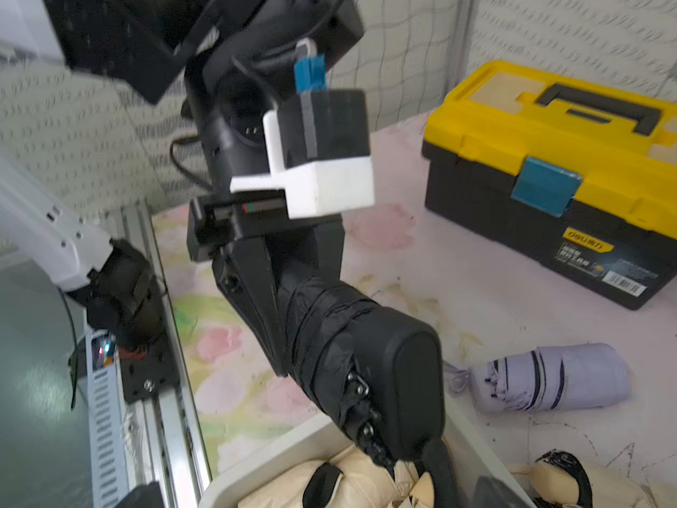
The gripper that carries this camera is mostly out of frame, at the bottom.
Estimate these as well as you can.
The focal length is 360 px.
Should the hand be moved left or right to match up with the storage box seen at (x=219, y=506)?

That's left.

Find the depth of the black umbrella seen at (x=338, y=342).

Its depth is about 15.3 cm.

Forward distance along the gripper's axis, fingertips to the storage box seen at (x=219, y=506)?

About 11.2 cm.

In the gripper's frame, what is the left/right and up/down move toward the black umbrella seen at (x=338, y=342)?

1.0 cm to the right and 0.3 cm up, roughly.

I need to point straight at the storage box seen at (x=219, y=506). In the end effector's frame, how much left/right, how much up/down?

To line the gripper up with the storage box seen at (x=219, y=506) in its own frame, it should move 7.2 cm to the left and 16.4 cm down.

